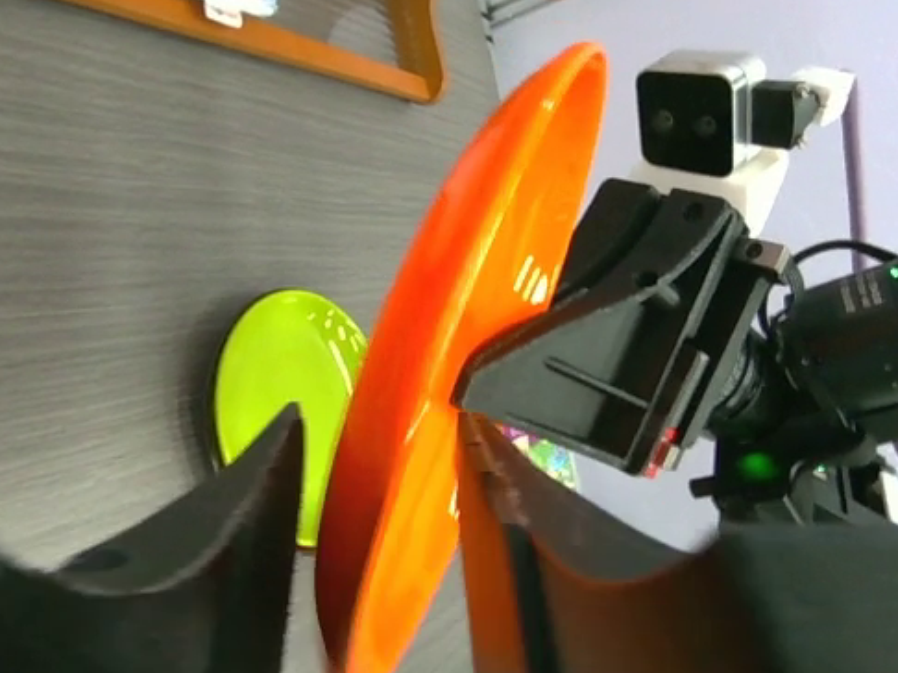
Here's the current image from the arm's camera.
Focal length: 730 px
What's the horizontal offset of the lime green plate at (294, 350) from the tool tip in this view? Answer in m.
left by 0.060 metres
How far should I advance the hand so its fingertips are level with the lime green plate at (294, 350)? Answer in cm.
19.2 centimetres
